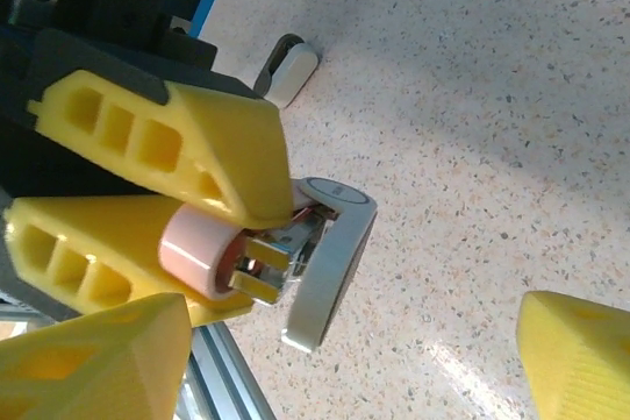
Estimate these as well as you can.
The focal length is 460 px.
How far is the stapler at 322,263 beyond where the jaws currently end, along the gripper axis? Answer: 14 millimetres
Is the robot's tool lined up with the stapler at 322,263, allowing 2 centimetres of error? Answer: Yes
